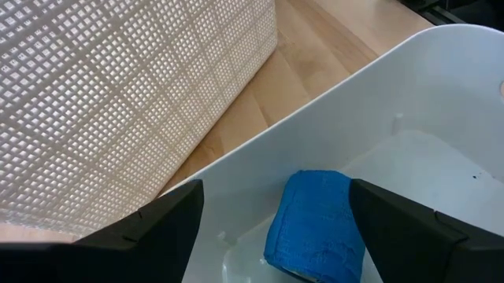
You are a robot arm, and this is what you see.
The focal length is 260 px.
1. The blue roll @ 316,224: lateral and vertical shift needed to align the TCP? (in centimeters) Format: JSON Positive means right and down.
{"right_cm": 2.1, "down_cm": 2.6}
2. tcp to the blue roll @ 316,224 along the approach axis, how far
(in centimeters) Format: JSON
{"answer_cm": 1.0}
